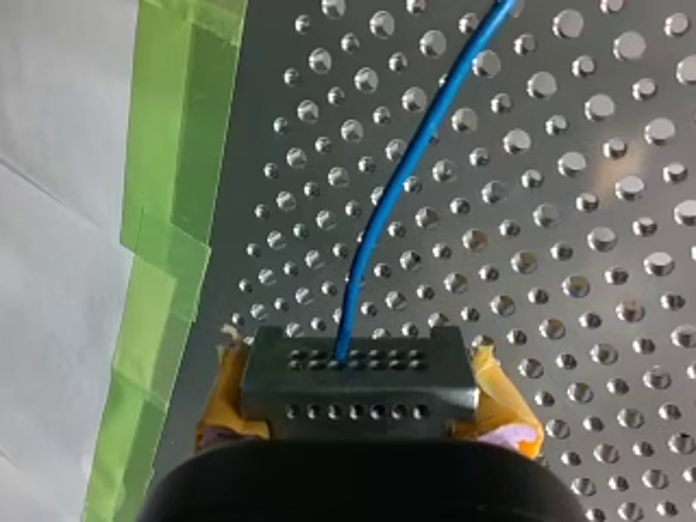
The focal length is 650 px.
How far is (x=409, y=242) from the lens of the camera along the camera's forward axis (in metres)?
0.261

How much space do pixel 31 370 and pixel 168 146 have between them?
0.212m

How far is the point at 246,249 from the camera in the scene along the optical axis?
0.299m

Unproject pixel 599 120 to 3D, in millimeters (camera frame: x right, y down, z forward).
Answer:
(82, -46, 216)

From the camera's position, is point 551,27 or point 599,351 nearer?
point 551,27

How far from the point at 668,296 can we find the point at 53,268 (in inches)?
12.20

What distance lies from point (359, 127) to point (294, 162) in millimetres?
33

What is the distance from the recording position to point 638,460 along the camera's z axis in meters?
0.254

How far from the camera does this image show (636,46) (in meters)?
0.204

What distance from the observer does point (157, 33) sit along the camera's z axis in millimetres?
277

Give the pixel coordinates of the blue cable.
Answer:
(405, 172)

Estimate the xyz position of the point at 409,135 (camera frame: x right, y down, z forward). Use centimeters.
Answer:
(2.3, -4.7, 24.5)

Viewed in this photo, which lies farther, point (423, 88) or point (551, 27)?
point (423, 88)

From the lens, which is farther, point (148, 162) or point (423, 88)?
point (148, 162)

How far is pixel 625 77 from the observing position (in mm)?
208

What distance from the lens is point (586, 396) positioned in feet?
0.835

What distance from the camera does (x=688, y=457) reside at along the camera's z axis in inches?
9.65

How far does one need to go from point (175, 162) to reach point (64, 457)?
0.819ft
